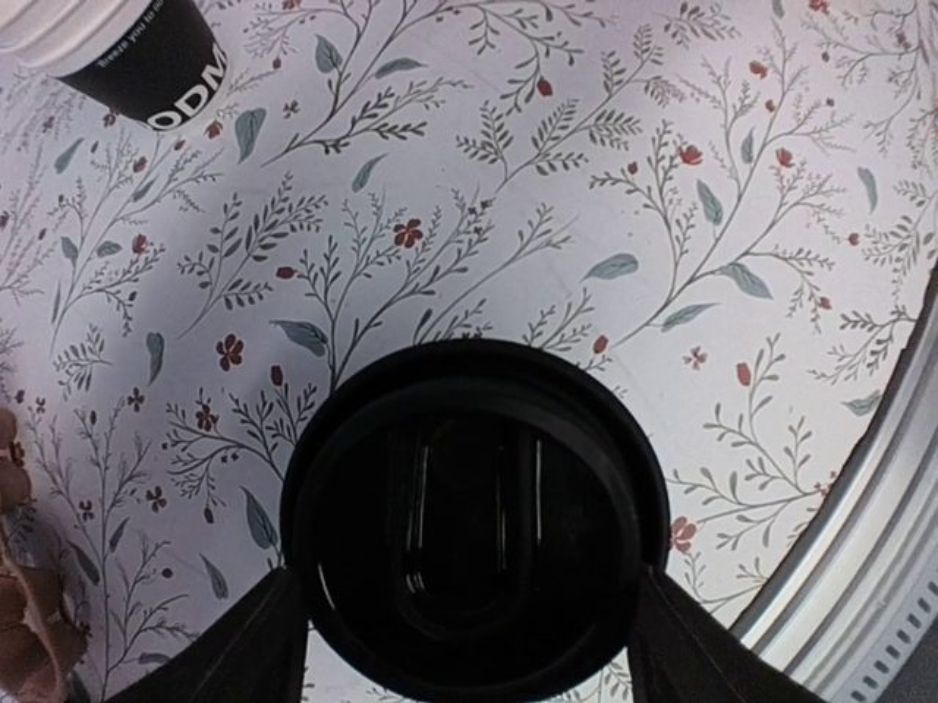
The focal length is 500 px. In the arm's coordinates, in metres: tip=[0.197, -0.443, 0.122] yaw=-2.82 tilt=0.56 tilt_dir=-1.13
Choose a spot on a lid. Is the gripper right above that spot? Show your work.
Lid: at (474, 516)
Going straight down, the gripper lands at: (468, 587)
Offset right in the image ~ 0.001 m
Offset up in the image ~ 0.016 m
Image right, in the arm's axes = (cos(yaw), sin(yaw)) = (cos(-2.82), sin(-2.82)) = (-0.949, -0.316)
Image up, in the arm's axes = (-sin(yaw), cos(yaw)) = (0.316, -0.949)
Move = offset right * image right + offset up * image up = 0.001 * (-0.949, -0.316) + 0.016 * (0.316, -0.949) = (0.004, -0.015) m
Target = tip + move = (0.197, -0.443) + (0.004, -0.015) = (0.201, -0.458) m
Length of the move = sqrt(0.004**2 + (-0.015)**2) = 0.016 m
Lined up (within 0.02 m)? 0.016 < 0.02, so yes
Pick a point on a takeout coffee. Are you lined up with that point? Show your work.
Takeout coffee: at (144, 57)
Going straight down, the gripper lands at: (468, 587)
Offset right in the image ~ -0.152 m
Offset up in the image ~ 0.191 m
Image right, in the arm's axes = (cos(yaw), sin(yaw)) = (cos(-2.82), sin(-2.82)) = (-0.949, -0.316)
Image up, in the arm's axes = (-sin(yaw), cos(yaw)) = (0.316, -0.949)
Move = offset right * image right + offset up * image up = -0.152 * (-0.949, -0.316) + 0.191 * (0.316, -0.949) = (0.205, -0.133) m
Target = tip + move = (0.197, -0.443) + (0.205, -0.133) = (0.402, -0.576) m
Length of the move = sqrt(0.205**2 + (-0.133)**2) = 0.244 m
Lined up (within 0.02 m)? 0.244 >= 0.02, so no
